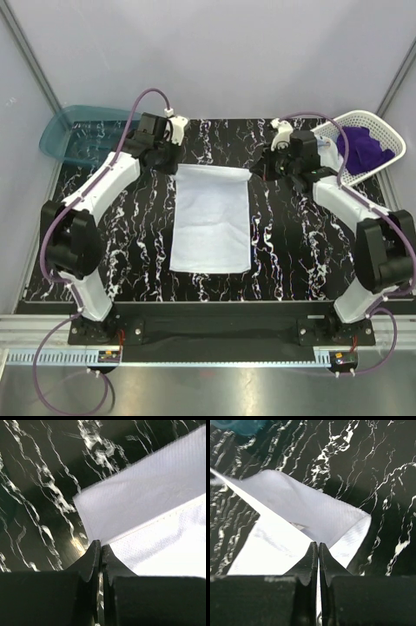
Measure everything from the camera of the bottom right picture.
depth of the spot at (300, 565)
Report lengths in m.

I'd estimate 0.093m.

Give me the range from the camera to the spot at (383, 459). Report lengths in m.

Its depth is about 0.312m.

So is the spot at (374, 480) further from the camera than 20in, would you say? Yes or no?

no

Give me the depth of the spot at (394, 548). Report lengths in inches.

Roughly 10.7in from the viewpoint.

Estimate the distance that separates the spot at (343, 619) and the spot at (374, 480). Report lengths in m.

Just about 0.318m.

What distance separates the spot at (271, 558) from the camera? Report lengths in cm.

Maybe 35.8cm.

